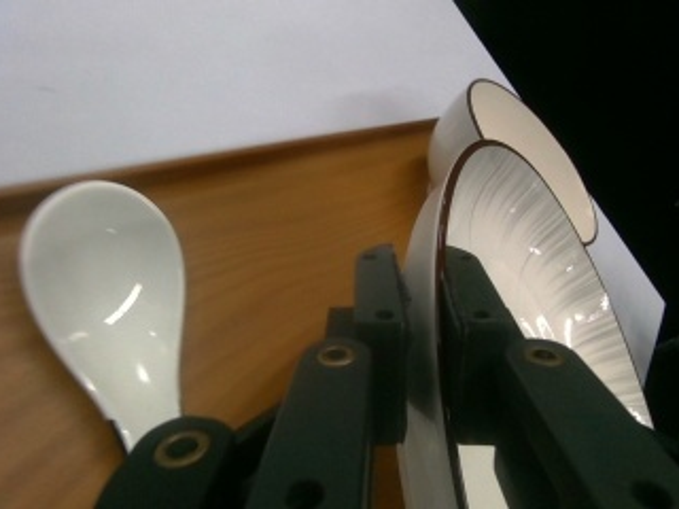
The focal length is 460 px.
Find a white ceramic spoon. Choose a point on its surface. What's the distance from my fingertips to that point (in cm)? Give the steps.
Where the fingertips would meet: at (408, 285), depth ≈ 11.4 cm
White ceramic spoon: at (102, 266), depth ≈ 13.6 cm
Forward = object depth - fingertip depth = 13.6 - 11.4 = 2.2 cm
Right of the fingertips ≈ -8.9 cm
Down from the fingertips ≈ -0.4 cm
Total distance = √(forward² + right² + down²) = √(2.2² + (-8.9)² + (-0.4)²) = 9.2 cm
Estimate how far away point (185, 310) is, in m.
0.159
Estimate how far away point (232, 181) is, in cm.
19.8
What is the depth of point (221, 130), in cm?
21.6
